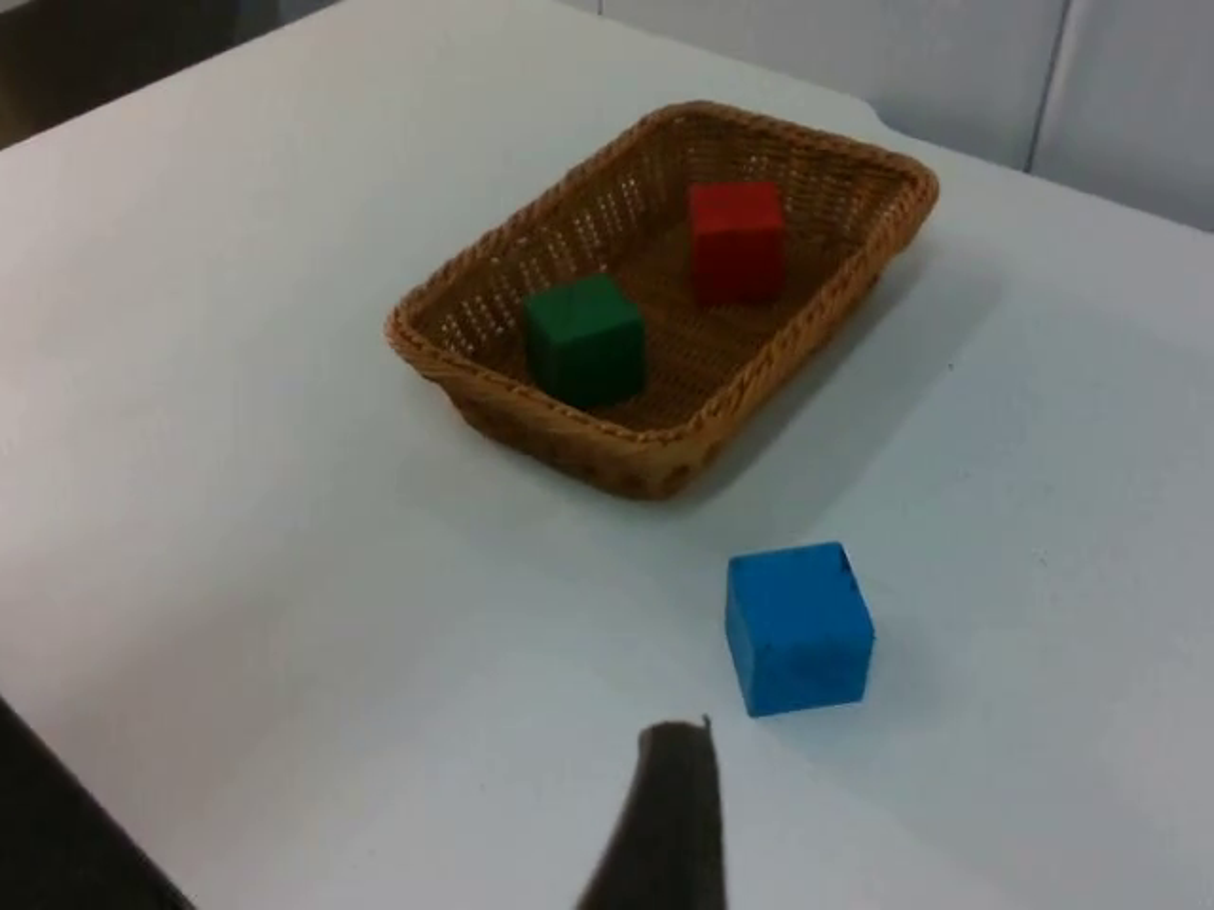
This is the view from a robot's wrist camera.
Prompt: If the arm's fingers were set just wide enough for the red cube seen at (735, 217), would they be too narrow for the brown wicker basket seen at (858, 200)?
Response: yes

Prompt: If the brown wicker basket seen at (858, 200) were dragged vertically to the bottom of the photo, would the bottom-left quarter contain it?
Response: no

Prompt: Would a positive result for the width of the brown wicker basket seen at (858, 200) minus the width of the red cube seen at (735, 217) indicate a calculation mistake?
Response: no

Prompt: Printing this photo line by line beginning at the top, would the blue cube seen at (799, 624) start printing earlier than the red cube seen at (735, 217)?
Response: no

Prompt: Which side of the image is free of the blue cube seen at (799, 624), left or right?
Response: left

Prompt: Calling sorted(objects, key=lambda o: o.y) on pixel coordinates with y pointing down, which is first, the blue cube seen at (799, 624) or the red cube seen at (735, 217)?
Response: the red cube

